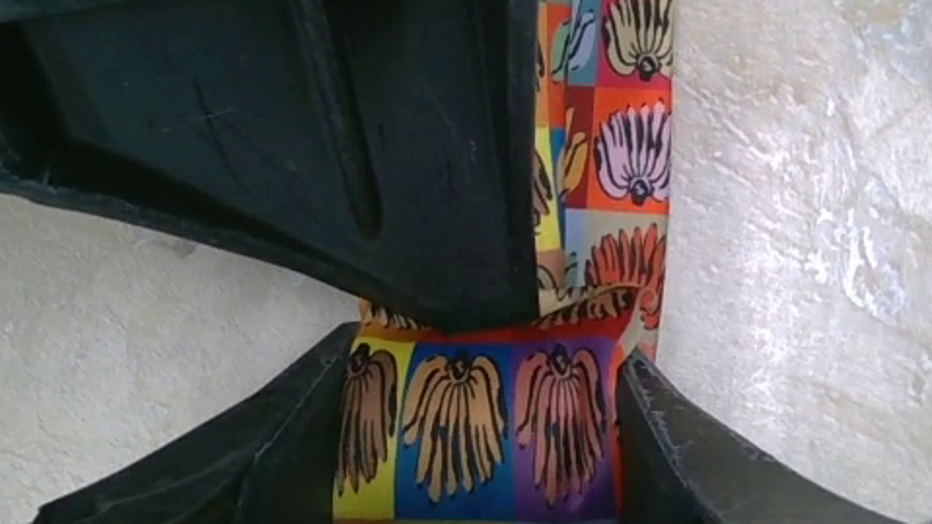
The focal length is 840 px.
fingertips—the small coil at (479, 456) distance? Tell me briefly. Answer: About 3.3 cm.
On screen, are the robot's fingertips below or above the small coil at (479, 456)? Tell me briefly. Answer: The robot's fingertips appear above the small coil at (479, 456) in the picture.
